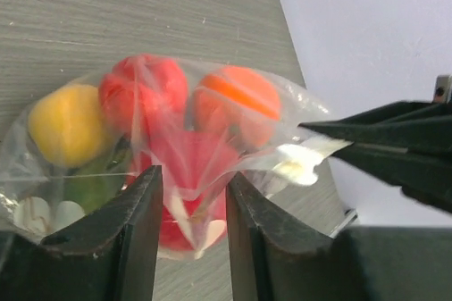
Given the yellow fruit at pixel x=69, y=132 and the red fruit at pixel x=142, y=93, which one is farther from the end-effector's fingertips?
the yellow fruit
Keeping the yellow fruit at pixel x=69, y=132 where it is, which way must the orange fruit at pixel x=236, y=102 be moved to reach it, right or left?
left
